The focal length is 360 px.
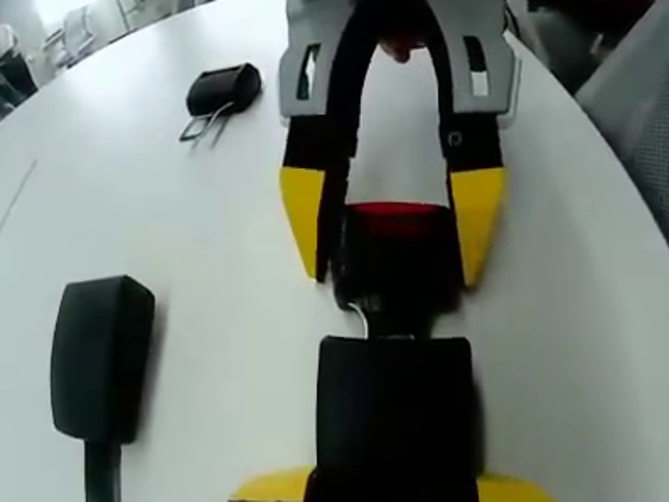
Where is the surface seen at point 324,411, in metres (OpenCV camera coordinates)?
(-0.004, 0.048, 0.100)

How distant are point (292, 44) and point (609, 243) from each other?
18.9 cm

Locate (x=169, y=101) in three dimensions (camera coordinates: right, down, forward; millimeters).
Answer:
(-157, -142, 288)

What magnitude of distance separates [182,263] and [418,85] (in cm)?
20.5

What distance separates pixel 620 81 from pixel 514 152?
13.8 cm

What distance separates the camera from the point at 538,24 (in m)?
0.689

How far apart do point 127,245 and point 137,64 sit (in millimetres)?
353

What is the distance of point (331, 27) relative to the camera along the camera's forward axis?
13.5 centimetres

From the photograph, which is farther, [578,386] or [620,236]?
[620,236]

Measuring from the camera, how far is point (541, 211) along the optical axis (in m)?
0.168

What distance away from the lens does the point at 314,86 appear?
14.1cm

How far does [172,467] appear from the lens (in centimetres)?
12.1

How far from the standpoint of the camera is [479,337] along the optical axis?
0.445 ft

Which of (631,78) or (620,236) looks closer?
(620,236)

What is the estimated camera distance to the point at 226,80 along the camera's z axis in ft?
0.782

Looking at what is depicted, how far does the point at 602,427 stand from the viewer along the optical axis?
0.341 feet

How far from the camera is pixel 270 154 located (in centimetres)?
21.6

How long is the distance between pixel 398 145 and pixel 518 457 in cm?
17.7

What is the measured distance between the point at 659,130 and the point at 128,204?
0.372m

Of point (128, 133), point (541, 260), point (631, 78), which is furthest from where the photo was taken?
point (128, 133)

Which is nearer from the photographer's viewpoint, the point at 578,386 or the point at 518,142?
the point at 578,386

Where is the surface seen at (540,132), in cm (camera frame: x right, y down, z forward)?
(13.6, -8.7, 20.6)

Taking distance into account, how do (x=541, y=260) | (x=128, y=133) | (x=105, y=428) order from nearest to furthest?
(x=105, y=428) → (x=541, y=260) → (x=128, y=133)
